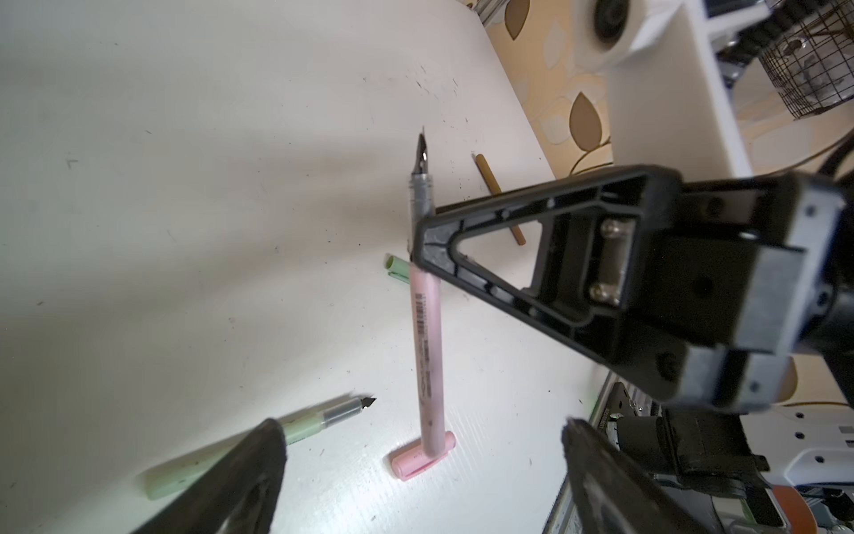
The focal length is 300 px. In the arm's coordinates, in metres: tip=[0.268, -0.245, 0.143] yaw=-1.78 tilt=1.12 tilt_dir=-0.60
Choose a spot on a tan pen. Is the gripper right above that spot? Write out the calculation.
Tan pen: pixel (481, 163)
Spot straight below the gripper: (290, 442)
Gap right in the image ≈ 0.190 m
Gap up in the image ≈ 0.328 m
Image right, in the arm's axes = (cos(yaw), sin(yaw)) = (cos(-1.78), sin(-1.78)) = (-0.208, -0.978)
Image up, in the arm's axes = (-sin(yaw), cos(yaw)) = (0.978, -0.208)
Move = gap right × image right + gap up × image up = 0.190 × (-0.208, -0.978) + 0.328 × (0.978, -0.208) = (0.281, -0.254) m
Goal = tip + move = (0.268, -0.245) + (0.281, -0.254) = (0.549, -0.499) m
Length of the move = √(0.281² + (-0.254)²) = 0.379 m
Lined up (within 0.02 m)? 0.379 ≥ 0.02, so no
